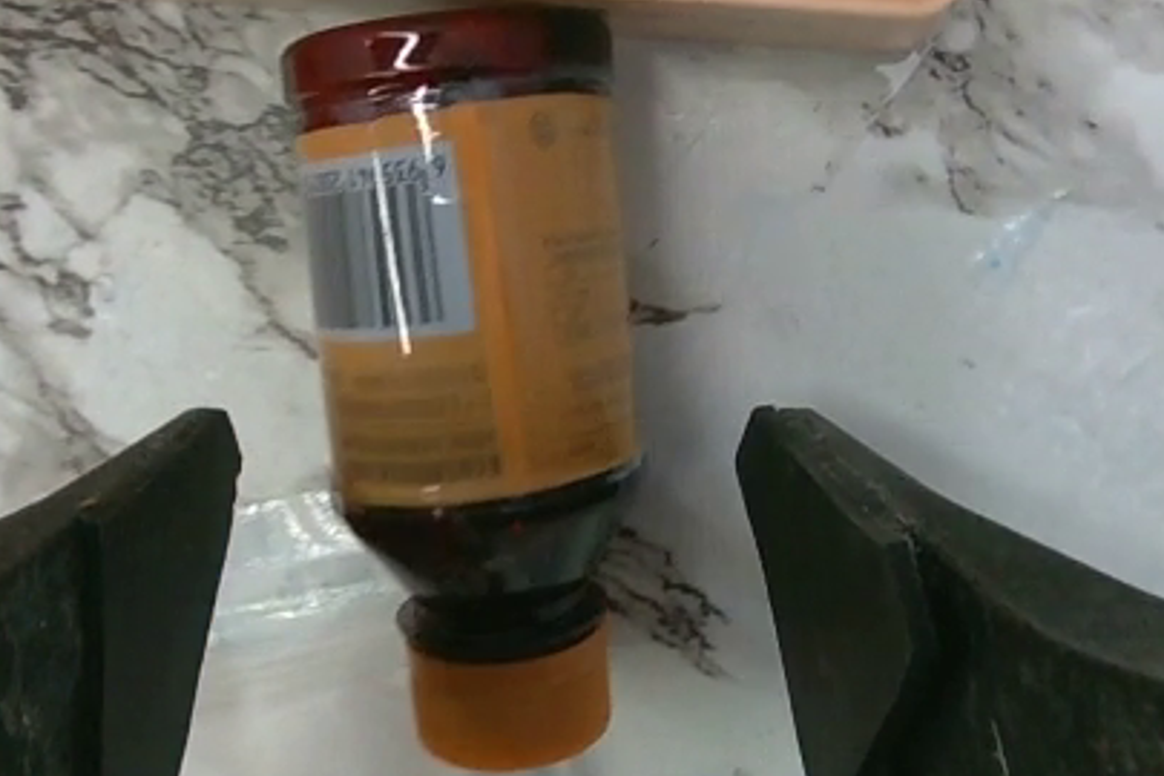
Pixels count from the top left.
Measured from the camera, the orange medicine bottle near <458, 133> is 13.4 cm away.
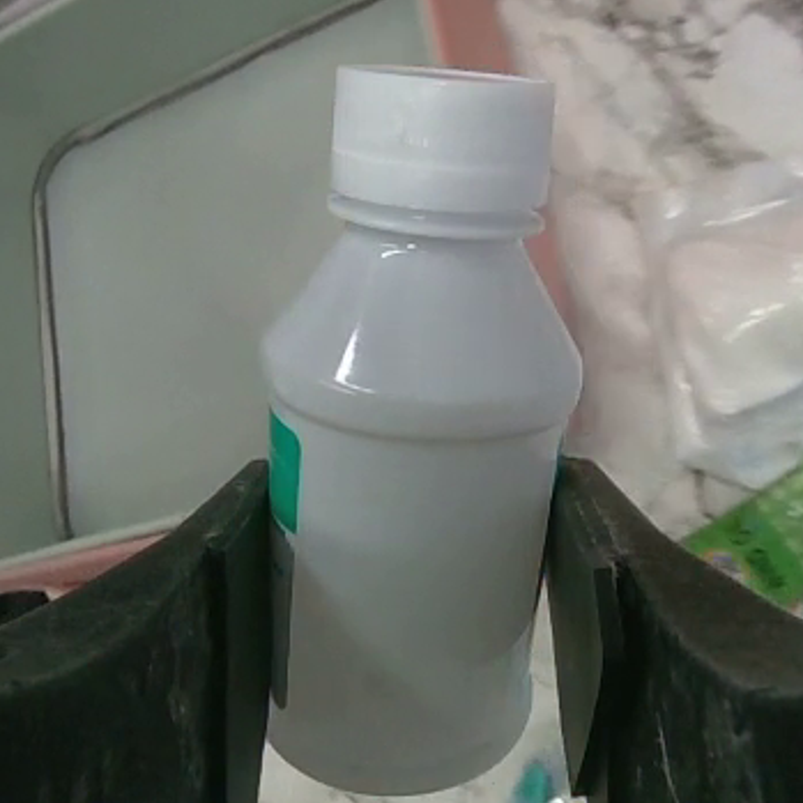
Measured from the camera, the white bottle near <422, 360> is 10.9 cm away.
